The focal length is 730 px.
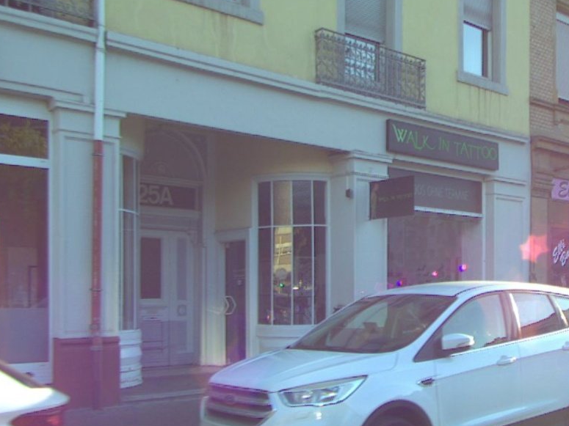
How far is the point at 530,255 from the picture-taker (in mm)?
14504

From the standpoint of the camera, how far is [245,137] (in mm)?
12655

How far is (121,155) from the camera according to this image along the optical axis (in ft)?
37.2

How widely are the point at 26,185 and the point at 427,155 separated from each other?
22.4ft

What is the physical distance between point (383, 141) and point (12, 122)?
18.6ft

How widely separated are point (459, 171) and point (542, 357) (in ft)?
25.5

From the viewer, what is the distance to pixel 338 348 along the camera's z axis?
563 centimetres

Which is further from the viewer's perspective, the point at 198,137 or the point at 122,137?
the point at 198,137

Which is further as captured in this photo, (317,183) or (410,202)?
(317,183)

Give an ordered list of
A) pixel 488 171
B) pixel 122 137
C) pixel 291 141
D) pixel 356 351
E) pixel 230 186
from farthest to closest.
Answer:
pixel 488 171 → pixel 230 186 → pixel 291 141 → pixel 122 137 → pixel 356 351

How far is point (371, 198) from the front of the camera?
12.0 metres

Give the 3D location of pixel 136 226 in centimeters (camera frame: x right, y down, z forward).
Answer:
(-218, 20, 1099)

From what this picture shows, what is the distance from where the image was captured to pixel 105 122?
9.34 meters

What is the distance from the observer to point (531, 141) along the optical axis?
48.4 feet

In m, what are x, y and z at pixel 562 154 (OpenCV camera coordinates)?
(5.88, -1.19, 15.35)

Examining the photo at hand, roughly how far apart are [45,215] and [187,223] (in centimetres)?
441

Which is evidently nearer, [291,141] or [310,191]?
[291,141]

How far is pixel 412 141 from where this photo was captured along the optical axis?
12.5 m

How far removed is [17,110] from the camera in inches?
352

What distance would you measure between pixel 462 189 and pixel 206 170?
4812 millimetres

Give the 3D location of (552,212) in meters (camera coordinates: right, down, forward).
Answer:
(5.58, -0.01, 14.99)

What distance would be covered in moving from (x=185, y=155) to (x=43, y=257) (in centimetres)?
446

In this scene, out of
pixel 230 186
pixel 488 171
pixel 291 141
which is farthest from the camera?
pixel 488 171
